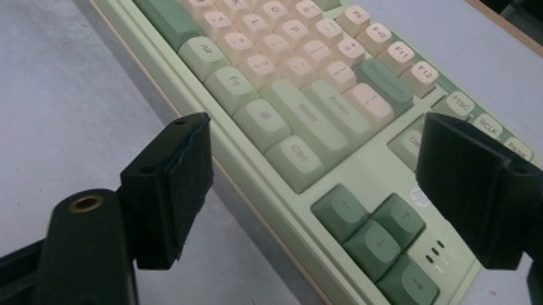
(1) Copying the photo's arrangement of the Ctrl key at pixel (295, 161) and the green space bar at pixel (176, 26) onto a shelf, which side would the Ctrl key at pixel (295, 161) occupy, left or right? Return JSON.
Solution: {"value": "right"}
(2) After the wrist spins the camera half a turn around its viewing axis, where would the green space bar at pixel (176, 26) be relative to the Ctrl key at pixel (295, 161): right or left? Return JSON.
Solution: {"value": "right"}
(3) Would the Ctrl key at pixel (295, 161) have a bigger row number than the green space bar at pixel (176, 26) in an image array where row 0 is the top? Return JSON.
Solution: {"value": "yes"}
